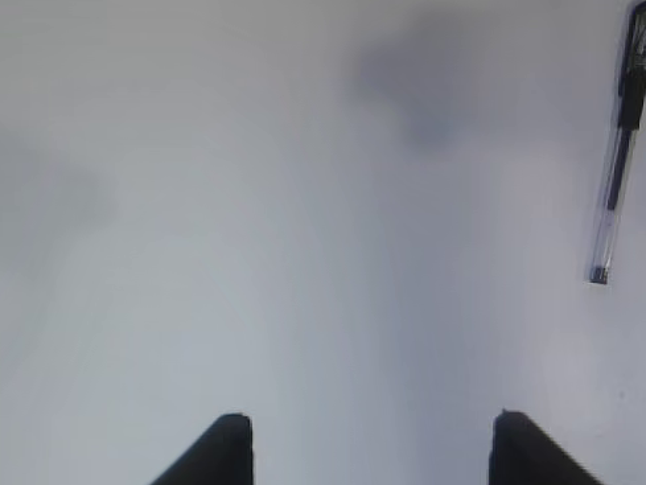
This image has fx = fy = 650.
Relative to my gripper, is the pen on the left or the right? right
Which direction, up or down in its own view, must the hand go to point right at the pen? up
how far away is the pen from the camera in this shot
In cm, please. 34.3
